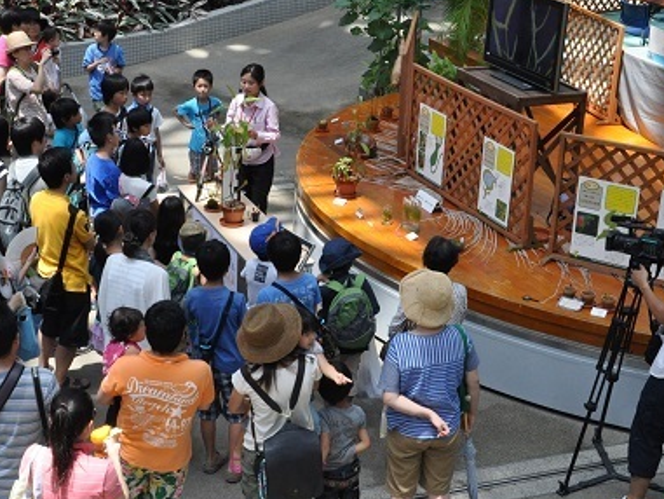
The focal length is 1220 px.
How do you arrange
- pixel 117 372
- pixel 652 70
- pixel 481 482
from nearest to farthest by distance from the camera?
1. pixel 117 372
2. pixel 481 482
3. pixel 652 70

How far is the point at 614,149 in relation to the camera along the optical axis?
803 centimetres

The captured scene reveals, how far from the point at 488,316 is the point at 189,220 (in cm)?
205

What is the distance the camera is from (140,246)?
678 centimetres

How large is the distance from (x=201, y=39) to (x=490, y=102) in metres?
8.19

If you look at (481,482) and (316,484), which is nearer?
(316,484)

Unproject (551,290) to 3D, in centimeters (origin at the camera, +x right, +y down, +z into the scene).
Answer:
(144, 27, 805)

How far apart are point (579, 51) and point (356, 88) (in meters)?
3.49

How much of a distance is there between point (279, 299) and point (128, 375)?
3.71 feet

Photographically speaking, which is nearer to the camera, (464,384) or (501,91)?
(464,384)

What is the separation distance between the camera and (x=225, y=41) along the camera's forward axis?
1651 centimetres

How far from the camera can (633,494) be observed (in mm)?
6808

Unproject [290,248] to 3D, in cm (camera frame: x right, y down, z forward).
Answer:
(-22, 0, 652)

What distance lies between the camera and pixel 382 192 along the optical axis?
973cm

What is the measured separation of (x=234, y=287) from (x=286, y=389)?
2420 millimetres

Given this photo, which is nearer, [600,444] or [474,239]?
[600,444]

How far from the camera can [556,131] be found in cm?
998

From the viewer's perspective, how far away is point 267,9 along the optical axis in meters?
17.1

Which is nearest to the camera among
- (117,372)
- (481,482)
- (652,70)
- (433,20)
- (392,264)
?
(117,372)

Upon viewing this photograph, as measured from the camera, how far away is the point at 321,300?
678 cm

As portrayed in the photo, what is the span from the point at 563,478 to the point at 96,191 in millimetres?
3533

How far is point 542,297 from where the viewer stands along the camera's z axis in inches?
312

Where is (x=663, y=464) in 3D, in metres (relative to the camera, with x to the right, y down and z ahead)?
(2.02, 1.31, 7.46)
